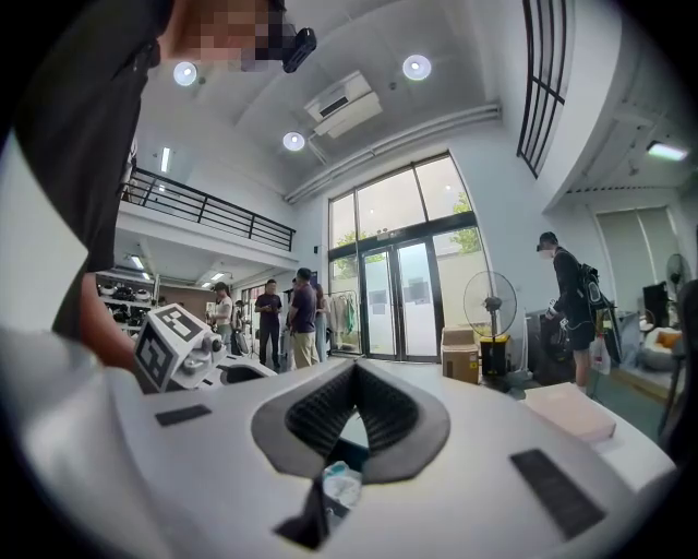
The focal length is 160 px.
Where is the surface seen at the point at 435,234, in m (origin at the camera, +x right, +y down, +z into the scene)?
(1.639, -0.856, 3.068)

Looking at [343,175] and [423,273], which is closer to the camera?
[423,273]

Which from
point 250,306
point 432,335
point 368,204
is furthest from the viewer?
point 250,306

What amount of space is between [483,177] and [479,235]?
121.4 cm

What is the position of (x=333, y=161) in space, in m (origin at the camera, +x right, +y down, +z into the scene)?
(-0.635, -3.494, 4.366)

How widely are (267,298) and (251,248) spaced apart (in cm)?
157.8

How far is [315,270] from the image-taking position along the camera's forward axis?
443.3cm

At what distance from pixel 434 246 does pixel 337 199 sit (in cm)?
328.0

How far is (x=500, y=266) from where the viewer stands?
2.215 m

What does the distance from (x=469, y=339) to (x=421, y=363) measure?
3.776 feet

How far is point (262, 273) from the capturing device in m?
5.534

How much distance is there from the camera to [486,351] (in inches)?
75.07

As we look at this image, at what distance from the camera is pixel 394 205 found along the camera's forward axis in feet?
12.226

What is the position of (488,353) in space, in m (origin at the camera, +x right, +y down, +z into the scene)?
(1.954, 1.117, 1.888)

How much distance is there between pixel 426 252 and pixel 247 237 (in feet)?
14.302

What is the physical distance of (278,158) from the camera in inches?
167.59

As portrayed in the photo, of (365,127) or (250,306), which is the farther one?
(250,306)

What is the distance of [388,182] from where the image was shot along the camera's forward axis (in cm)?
392.0

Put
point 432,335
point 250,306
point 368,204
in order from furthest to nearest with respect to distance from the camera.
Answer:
point 250,306 > point 368,204 > point 432,335

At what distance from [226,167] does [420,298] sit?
585.3cm

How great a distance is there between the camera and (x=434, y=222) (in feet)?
10.178

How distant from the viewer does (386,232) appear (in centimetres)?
366.7
